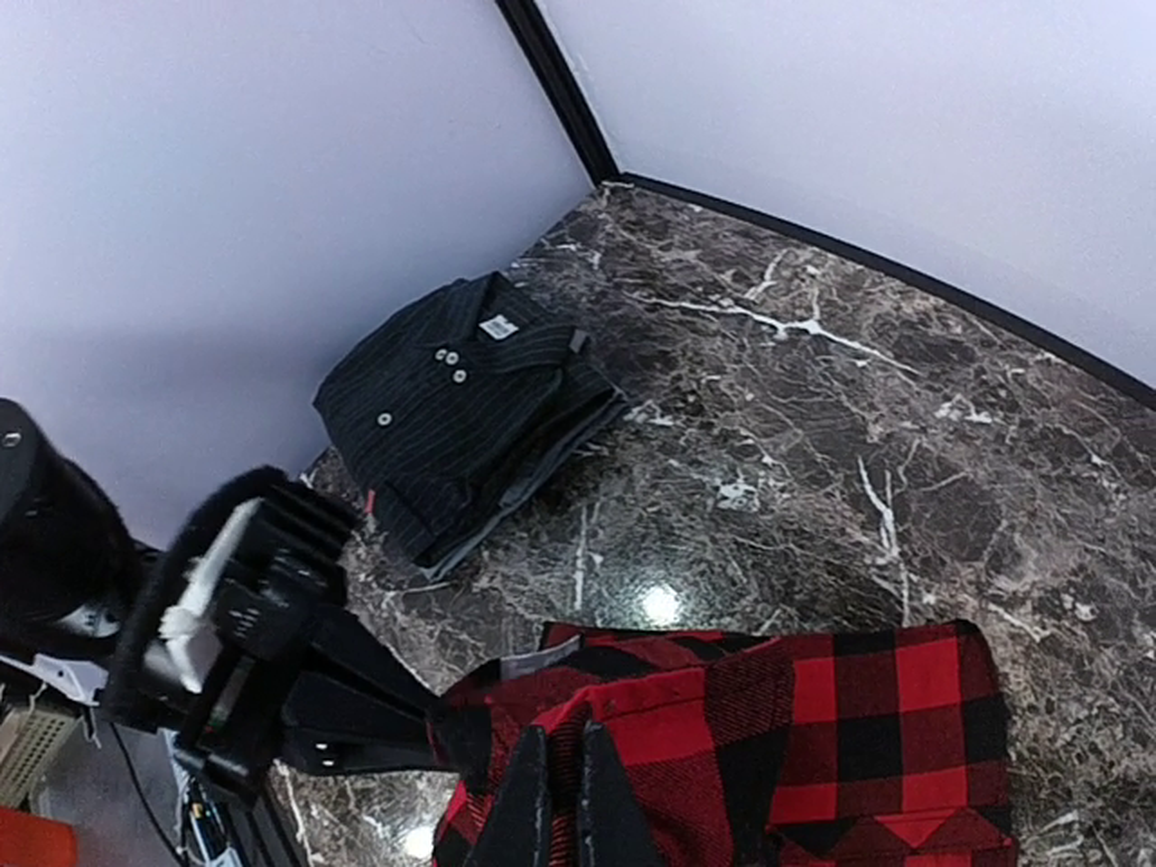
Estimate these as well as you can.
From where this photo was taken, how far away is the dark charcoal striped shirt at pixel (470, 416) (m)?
0.514 m
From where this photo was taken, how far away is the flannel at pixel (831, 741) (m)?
0.309 m
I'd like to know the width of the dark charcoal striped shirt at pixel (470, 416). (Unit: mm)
220 mm
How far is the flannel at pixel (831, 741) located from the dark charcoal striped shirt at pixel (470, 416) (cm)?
36.8 cm
